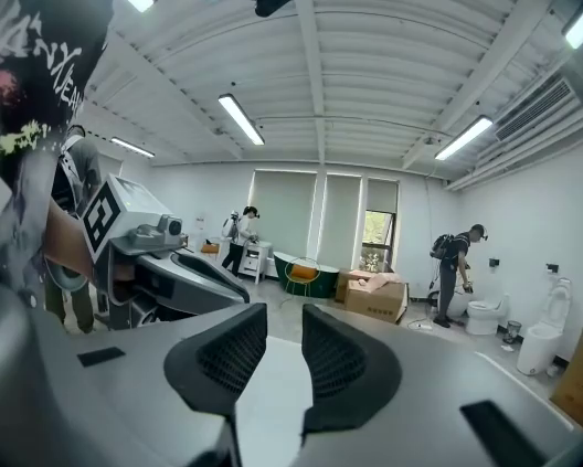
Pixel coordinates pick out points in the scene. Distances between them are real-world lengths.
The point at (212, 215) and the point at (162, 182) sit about 2.9 m from each other.
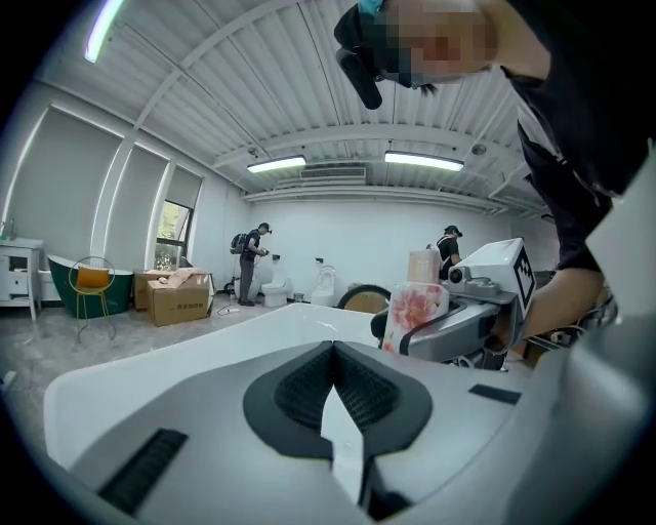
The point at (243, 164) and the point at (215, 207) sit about 1.3 m from each other.
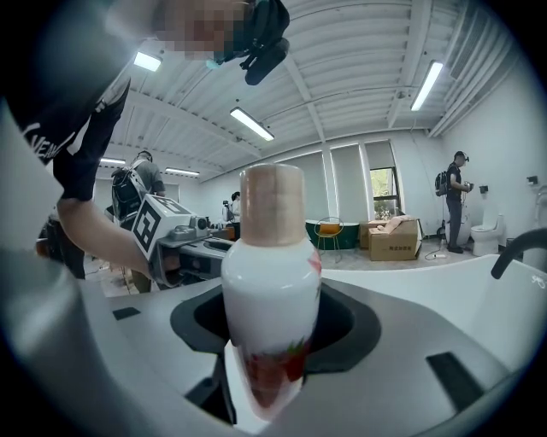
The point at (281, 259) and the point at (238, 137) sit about 3.5 m from each other.
